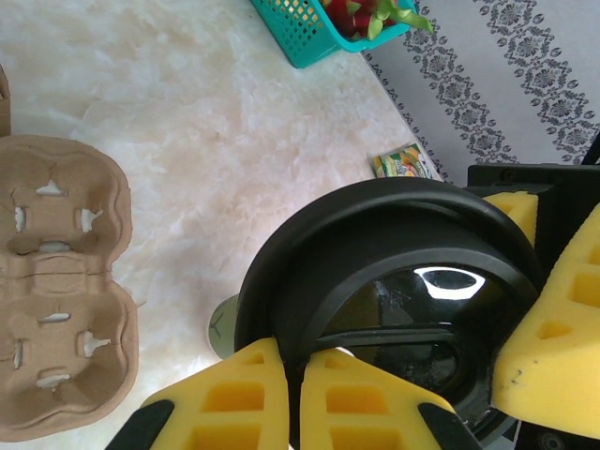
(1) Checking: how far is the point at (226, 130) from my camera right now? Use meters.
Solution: About 0.447 m
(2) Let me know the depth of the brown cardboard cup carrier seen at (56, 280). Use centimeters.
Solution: About 26.5 cm
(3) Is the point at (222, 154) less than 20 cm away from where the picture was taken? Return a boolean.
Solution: False
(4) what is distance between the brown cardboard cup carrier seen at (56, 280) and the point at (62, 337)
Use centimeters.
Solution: About 5.9 cm
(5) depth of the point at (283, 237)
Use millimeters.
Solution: About 88 mm
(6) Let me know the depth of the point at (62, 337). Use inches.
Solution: About 11.5 in
